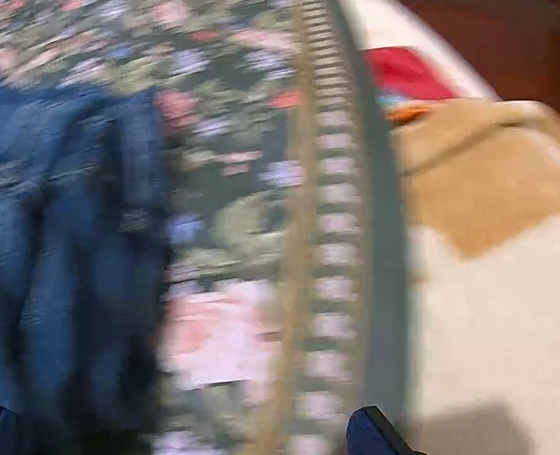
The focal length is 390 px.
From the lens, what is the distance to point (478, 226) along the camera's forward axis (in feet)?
0.64

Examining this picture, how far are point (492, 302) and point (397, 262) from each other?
5.4 cm

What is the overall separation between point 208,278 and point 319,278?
5.5cm

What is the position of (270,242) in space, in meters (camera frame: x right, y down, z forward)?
(-0.005, 0.008, 0.198)

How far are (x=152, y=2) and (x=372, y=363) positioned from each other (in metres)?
0.36

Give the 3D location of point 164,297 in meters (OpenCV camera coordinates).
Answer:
(-0.058, 0.035, 0.188)

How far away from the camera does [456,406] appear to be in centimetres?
14.9

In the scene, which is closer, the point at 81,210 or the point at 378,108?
the point at 81,210

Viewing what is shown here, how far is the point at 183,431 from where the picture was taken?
0.15m

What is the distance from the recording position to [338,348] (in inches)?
6.51

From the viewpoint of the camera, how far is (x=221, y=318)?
0.589ft

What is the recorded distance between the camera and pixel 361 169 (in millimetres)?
216

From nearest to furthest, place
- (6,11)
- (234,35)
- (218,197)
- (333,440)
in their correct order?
(333,440) → (218,197) → (234,35) → (6,11)

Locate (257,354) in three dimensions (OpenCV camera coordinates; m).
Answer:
(-0.009, 0.056, 0.168)

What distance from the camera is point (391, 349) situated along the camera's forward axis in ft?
0.54

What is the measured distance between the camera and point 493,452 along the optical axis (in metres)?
0.14

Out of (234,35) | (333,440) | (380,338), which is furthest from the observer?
(234,35)

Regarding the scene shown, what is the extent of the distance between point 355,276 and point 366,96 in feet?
0.43

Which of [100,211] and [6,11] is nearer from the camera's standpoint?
[100,211]

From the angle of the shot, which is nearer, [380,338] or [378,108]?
[380,338]

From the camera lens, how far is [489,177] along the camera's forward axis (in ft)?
0.68

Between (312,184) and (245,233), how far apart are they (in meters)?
0.05

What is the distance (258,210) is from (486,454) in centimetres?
16.6
